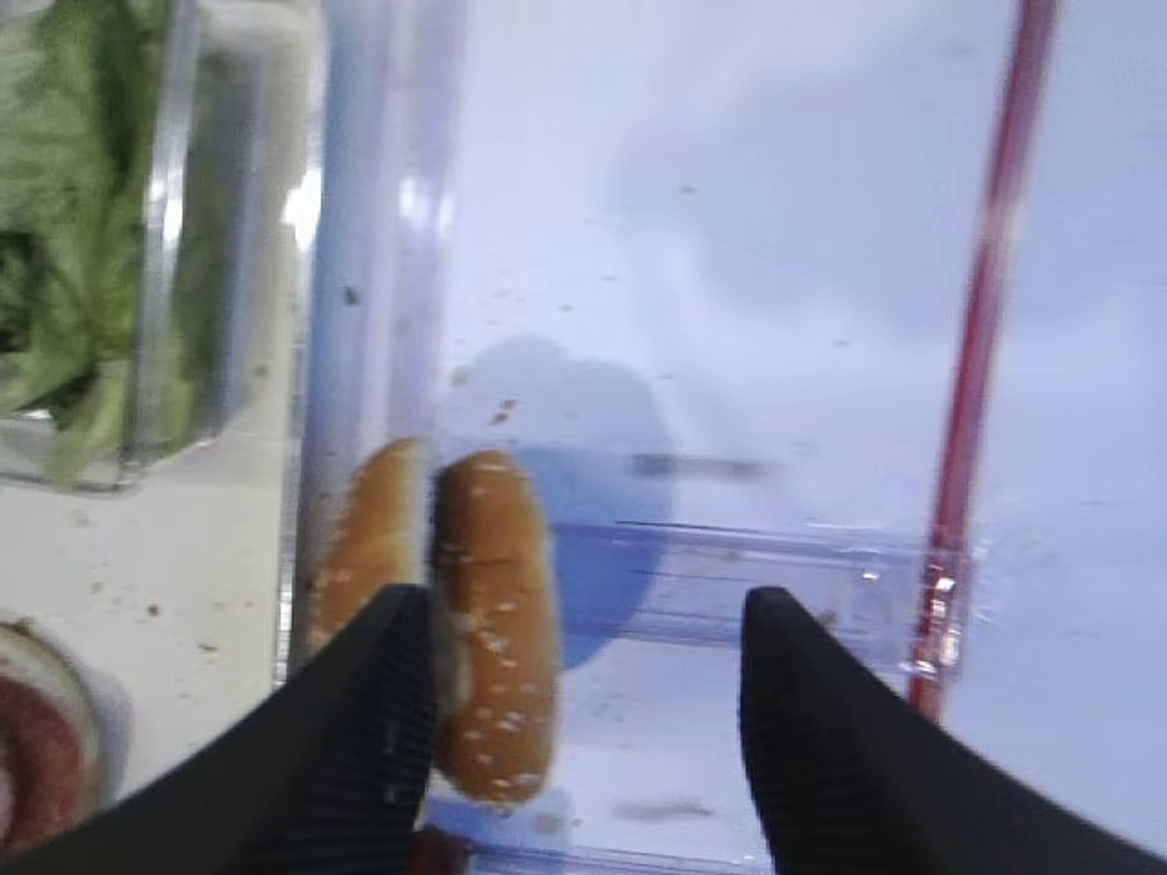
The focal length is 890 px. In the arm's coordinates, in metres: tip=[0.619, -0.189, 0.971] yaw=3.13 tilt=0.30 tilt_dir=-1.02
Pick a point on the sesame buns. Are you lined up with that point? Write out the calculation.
Sesame buns: at (491, 638)
Where the gripper would land: (664, 454)
Error right in the picture: about -0.033 m
Error up in the picture: about -0.029 m
Picture right, in the arm's axes = (cos(yaw), sin(yaw)) = (cos(3.13), sin(3.13)) = (-1.000, 0.012)
Picture up, in the arm's axes = (-sin(yaw), cos(yaw)) = (-0.012, -1.000)
Move = error right * picture right + error up * picture up = -0.033 * (-1.000, 0.012) + (-0.029) * (-0.012, -1.000) = (0.033, 0.029) m
New position = tip + move = (0.619, -0.189) + (0.033, 0.029) = (0.652, -0.160) m
Length of the move = sqrt(0.033^2 + 0.029^2) = 0.044 m
Lined up (within 0.02 m)? 0.044 >= 0.02, so no
